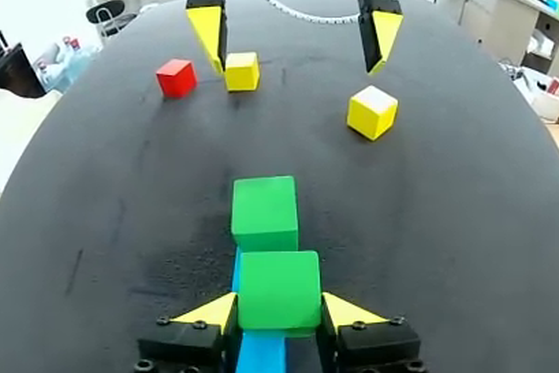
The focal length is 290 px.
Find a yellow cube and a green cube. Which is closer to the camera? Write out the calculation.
Yellow cube: pixel (372, 109), depth ≈ 21.7 cm
Green cube: pixel (279, 290), depth ≈ 10.7 cm
Depths: 10.7 < 21.7
Closer: green cube
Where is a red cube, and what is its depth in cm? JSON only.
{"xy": [175, 75], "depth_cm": 27.3}
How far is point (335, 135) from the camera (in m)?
0.244
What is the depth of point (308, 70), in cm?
31.0
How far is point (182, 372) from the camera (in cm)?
6.1
